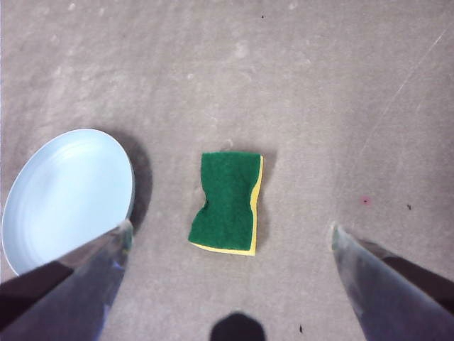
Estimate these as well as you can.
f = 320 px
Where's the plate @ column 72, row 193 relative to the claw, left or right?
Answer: left
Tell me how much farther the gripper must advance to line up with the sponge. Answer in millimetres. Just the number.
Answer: 158
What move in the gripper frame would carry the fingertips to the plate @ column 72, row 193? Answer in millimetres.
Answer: 212 to the left, then 111 down, then 271 forward
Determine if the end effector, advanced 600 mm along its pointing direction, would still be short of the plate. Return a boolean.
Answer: False
